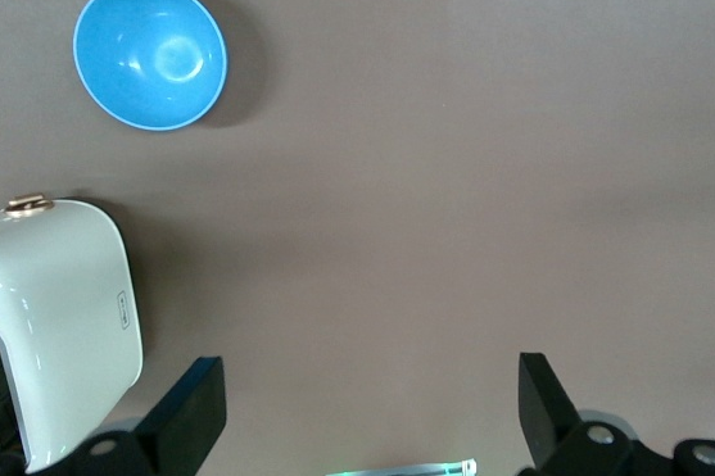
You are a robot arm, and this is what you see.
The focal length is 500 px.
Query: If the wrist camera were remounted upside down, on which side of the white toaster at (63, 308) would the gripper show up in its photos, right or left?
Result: Left.
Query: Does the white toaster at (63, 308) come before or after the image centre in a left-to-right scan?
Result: Before.
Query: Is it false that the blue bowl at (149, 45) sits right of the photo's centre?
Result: Yes.
